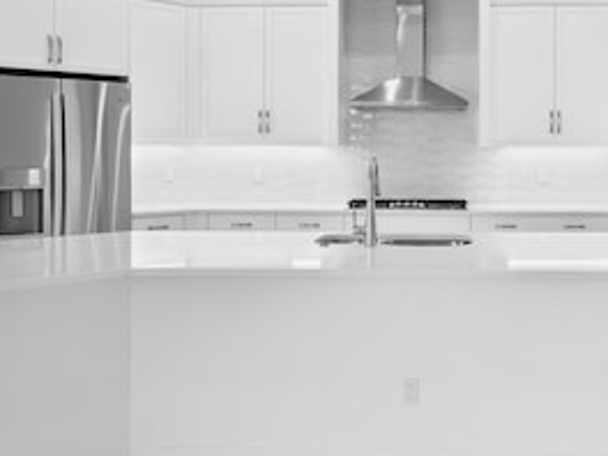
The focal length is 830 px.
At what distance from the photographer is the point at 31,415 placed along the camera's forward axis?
10.3ft

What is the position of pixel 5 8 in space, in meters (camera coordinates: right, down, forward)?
(-1.77, -1.33, 5.13)

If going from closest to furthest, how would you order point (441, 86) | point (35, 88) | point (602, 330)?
point (602, 330)
point (35, 88)
point (441, 86)

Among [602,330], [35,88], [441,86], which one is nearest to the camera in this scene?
[602,330]

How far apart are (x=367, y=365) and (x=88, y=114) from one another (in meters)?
2.99

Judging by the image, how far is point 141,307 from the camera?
3.35 metres

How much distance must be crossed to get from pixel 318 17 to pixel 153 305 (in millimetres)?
3327

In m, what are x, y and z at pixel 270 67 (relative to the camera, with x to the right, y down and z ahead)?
(-0.24, -1.19, 6.14)

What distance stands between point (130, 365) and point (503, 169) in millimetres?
3735

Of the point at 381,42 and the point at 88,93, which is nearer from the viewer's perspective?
the point at 88,93

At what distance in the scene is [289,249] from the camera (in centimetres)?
341

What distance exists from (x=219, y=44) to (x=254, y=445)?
3614 millimetres

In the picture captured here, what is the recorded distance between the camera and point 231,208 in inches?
241

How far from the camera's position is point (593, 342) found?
309cm

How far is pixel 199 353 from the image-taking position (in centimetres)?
333

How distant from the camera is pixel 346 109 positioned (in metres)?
6.41

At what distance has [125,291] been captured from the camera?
3.34 metres

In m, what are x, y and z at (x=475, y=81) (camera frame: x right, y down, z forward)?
(1.33, -1.13, 6.23)

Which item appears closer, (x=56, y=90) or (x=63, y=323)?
(x=63, y=323)

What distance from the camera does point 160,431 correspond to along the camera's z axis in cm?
339

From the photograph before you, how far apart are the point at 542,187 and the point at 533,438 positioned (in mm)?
3340

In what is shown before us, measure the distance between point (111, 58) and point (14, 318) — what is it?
291cm
